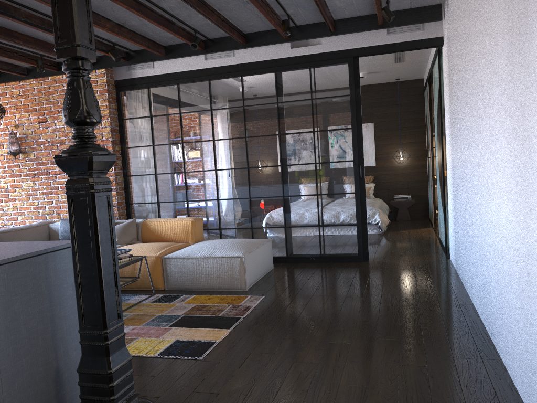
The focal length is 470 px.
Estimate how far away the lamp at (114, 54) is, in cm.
538.7
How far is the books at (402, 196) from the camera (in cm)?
911.3
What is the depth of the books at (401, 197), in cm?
911.2
